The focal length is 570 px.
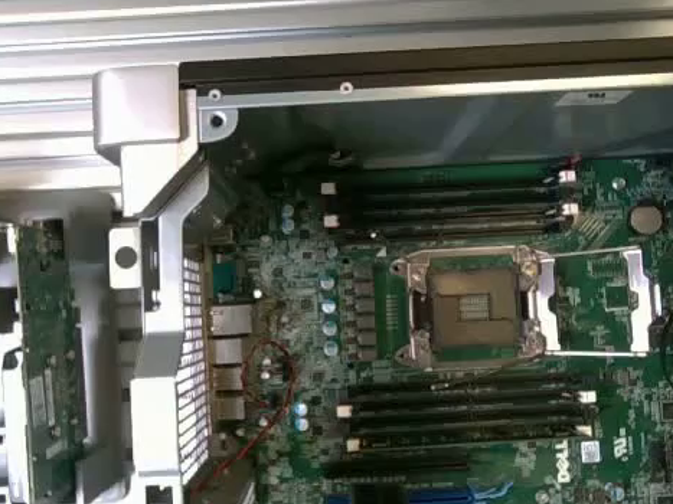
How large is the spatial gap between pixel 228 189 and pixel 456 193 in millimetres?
154

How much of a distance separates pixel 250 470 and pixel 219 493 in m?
0.05

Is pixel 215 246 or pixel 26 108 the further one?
pixel 26 108

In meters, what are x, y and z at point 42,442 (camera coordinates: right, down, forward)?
(-0.161, 0.104, 0.300)

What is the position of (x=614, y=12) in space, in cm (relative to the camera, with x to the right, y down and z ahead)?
(19.3, -16.6, 40.2)

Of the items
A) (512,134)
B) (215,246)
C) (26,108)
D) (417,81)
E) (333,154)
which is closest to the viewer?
(417,81)

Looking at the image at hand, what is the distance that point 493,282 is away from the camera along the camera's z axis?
1.181 feet

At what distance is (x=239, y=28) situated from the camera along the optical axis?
39.8 centimetres

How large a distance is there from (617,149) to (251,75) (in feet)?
0.78

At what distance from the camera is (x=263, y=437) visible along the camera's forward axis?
0.35 m

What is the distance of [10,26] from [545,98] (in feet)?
1.20

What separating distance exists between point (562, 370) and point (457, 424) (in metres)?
0.07

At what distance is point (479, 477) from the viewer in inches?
13.75

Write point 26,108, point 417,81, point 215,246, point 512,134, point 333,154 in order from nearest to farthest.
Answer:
point 417,81 → point 512,134 → point 333,154 → point 215,246 → point 26,108

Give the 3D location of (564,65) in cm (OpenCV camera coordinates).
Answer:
(8.6, -7.0, 21.9)

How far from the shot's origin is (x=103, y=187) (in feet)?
1.27

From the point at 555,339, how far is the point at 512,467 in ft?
0.28

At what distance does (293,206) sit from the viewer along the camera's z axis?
0.36 metres

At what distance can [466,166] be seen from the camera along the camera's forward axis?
366 mm

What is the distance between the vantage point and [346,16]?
0.40 m

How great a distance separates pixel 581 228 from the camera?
36.6 cm

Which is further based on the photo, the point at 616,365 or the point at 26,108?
the point at 26,108

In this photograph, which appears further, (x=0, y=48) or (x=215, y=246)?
(x=0, y=48)
